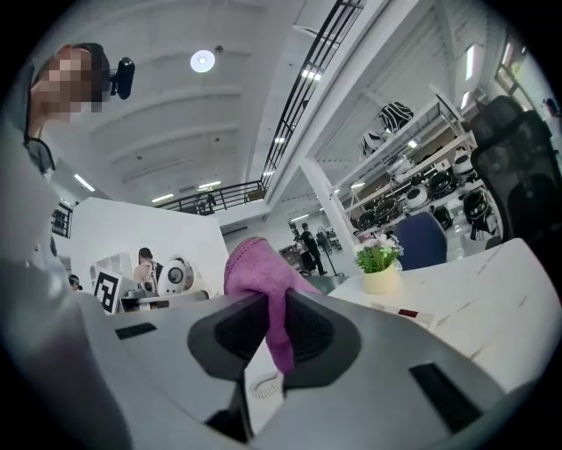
How far is point (162, 214) from where the picture was taken in meters? Answer: 2.07 m
What's the distance from my viewpoint to point (312, 173) in meters? Answer: 2.28 m
How far is point (212, 124) from me, looking through this camera in meters? Answer: 4.19 m
Next, the distance between point (212, 169) and point (255, 162). (in meters) Answer: 2.45 m
point (326, 122) further than 3.9 m from cam Answer: No
Point (212, 169) closer than 4 m to the lens? Answer: No
